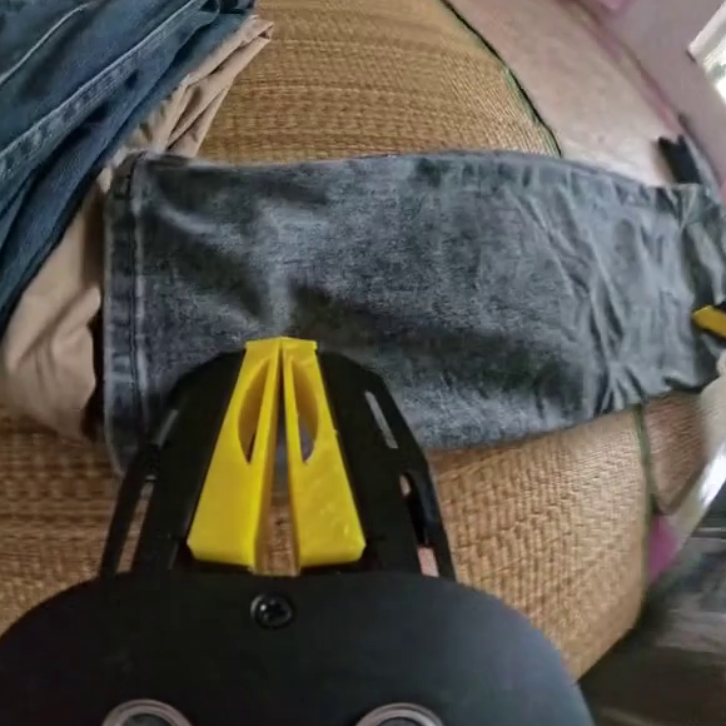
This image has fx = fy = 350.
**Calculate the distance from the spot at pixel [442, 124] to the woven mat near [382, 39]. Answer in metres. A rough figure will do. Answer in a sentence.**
The real-world distance between the spot at pixel [442, 124] and the woven mat near [382, 39] is approximately 0.26m.

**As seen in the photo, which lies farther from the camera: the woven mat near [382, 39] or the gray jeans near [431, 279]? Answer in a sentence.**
Of the woven mat near [382, 39] and the gray jeans near [431, 279], the one farther from the camera is the woven mat.

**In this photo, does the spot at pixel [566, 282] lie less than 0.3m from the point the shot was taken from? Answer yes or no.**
no

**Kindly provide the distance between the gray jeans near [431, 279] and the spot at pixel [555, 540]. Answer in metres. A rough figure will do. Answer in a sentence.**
The segment joining the gray jeans near [431, 279] and the spot at pixel [555, 540] has a length of 0.38m.

